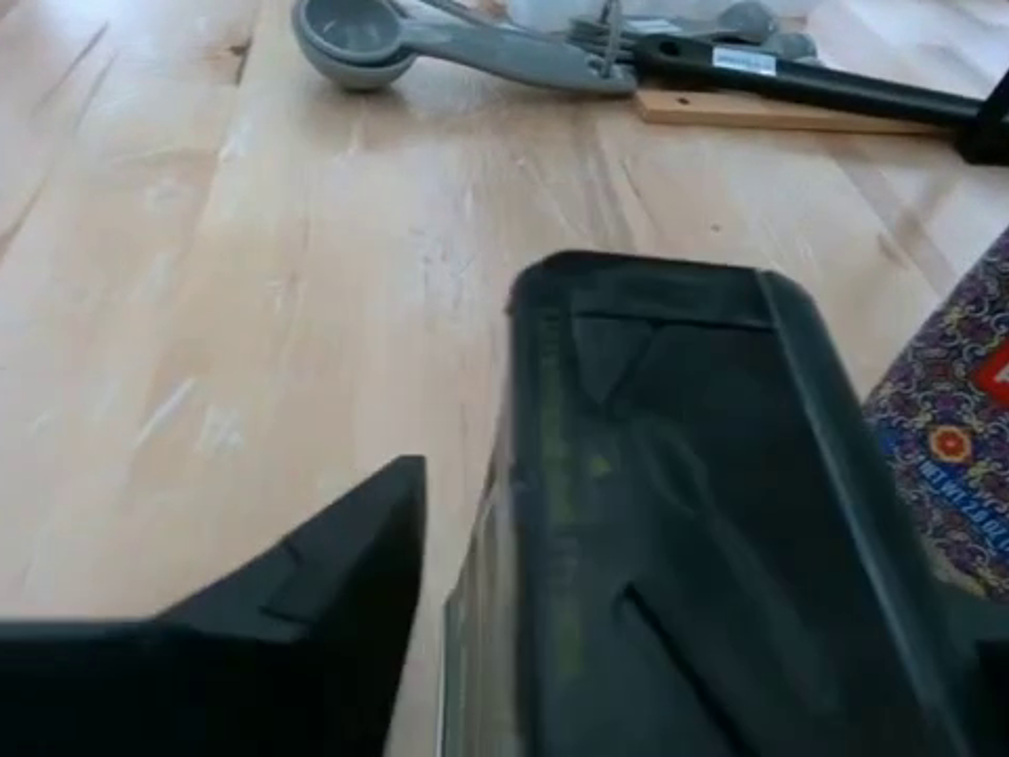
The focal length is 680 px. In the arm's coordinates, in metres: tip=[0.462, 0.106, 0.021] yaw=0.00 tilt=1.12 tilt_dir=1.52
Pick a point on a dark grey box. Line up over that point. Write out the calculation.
Dark grey box: at (682, 505)
Going straight down, the gripper lands at: (529, 578)
Gap right in the image ≈ 0.000 m
Gap up in the image ≈ -0.033 m, after correcting for the viewing angle (in raw pixels, the point is above the landing spot)
Image right, in the arm's axes = (cos(yaw), sin(yaw)) = (cos(0.00), sin(0.00)) = (1.000, 0.000)
Image up, in the arm's axes = (-sin(yaw), cos(yaw)) = (0.000, 1.000)
Move = gap right × image right + gap up × image up = 0.000 × (1.000, 0.000) + (-0.033) × (0.000, 1.000) = (0.000, -0.033) m
New position = tip + move = (0.462, 0.106) + (0.000, -0.033) = (0.462, 0.073) m
Length of the move = √(0.000² + (-0.033)²) = 0.033 m
Lined up to begin with (within 0.02 m)? 0.033 ≥ 0.02, so no
